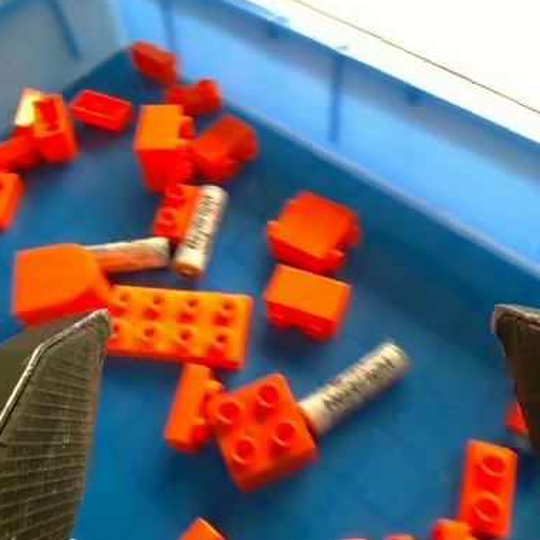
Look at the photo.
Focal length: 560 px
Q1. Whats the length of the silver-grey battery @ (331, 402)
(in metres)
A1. 0.04m

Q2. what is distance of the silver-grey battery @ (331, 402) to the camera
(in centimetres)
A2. 20cm

